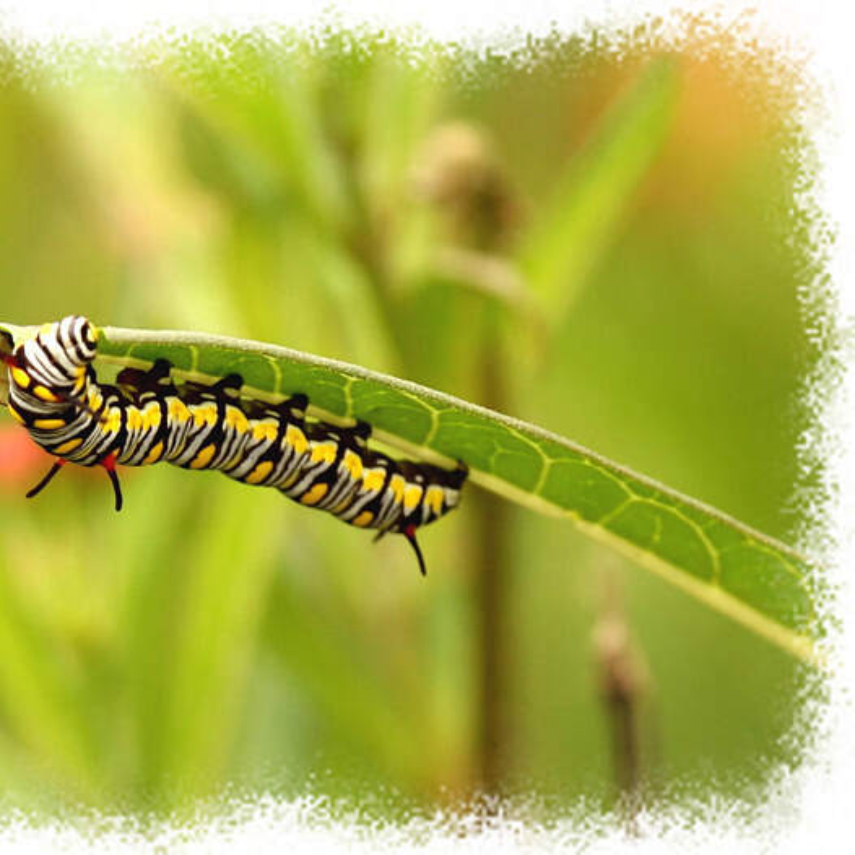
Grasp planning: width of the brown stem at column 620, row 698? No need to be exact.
Roughly 4 millimetres
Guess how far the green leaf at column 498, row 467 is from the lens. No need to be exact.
Roughly 167 millimetres
